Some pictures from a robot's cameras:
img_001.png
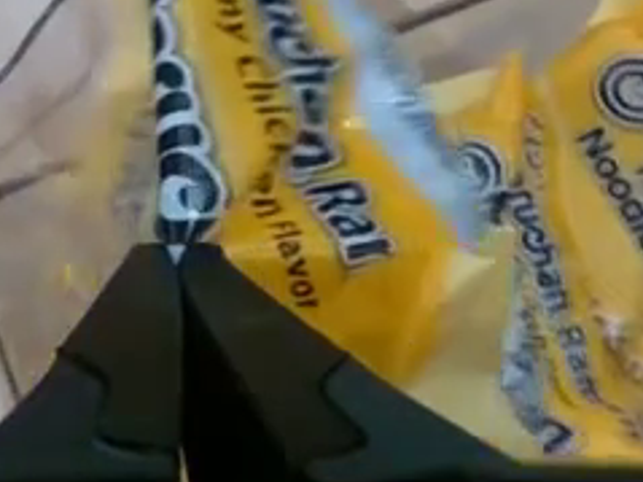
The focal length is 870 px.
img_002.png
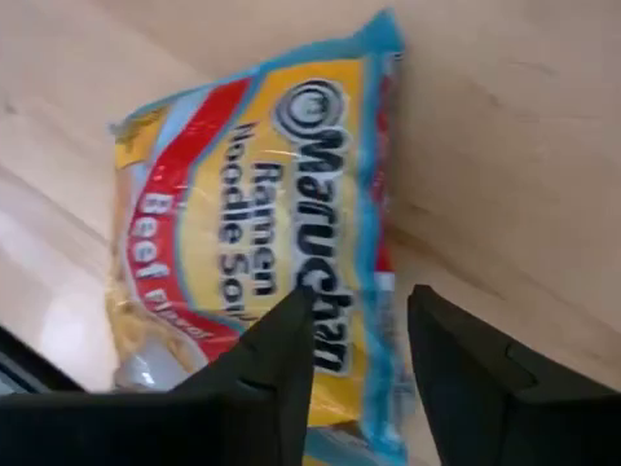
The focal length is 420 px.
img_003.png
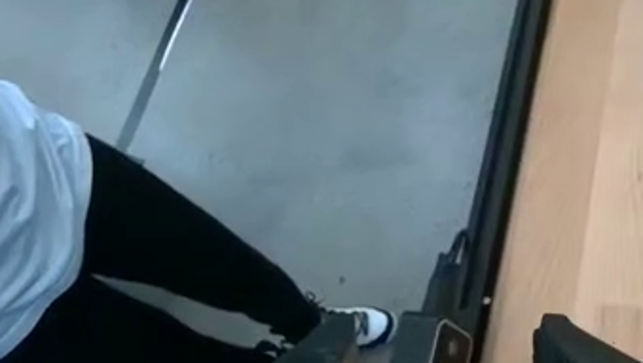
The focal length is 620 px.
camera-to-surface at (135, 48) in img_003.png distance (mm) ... 2582
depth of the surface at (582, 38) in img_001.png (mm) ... 278
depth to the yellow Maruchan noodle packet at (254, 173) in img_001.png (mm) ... 116
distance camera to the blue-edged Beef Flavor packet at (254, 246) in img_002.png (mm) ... 115
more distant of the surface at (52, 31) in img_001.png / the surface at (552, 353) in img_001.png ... surface at (52, 31) in img_001.png
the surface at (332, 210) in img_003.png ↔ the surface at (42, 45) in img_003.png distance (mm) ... 1918
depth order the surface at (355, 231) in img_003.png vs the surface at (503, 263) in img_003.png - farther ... surface at (355, 231) in img_003.png
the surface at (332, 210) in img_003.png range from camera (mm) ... 1630
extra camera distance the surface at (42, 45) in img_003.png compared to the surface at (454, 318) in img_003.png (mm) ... 2570
